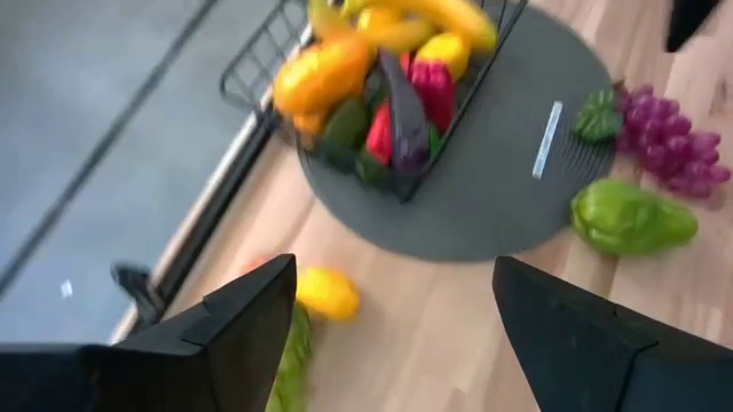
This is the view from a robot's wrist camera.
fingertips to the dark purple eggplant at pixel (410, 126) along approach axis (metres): 0.25
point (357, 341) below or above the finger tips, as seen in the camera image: below
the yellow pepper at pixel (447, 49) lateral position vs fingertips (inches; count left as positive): -3
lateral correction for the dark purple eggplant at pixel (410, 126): right
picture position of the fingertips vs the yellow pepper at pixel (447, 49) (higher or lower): lower
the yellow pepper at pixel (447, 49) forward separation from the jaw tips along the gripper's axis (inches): 14
